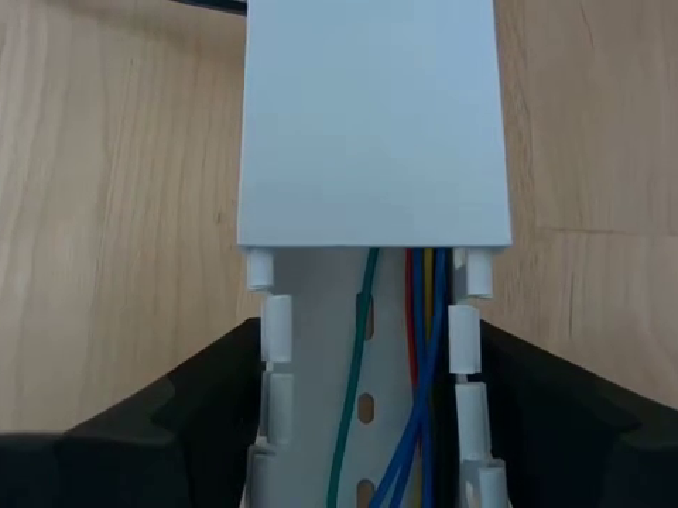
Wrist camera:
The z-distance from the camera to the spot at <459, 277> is 92 mm.
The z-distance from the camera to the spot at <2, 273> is 132 mm.
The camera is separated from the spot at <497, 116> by 87 mm.
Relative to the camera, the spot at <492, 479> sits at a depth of 84 mm.
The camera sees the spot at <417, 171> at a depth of 85 mm.
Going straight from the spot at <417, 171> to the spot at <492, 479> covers 58 mm.
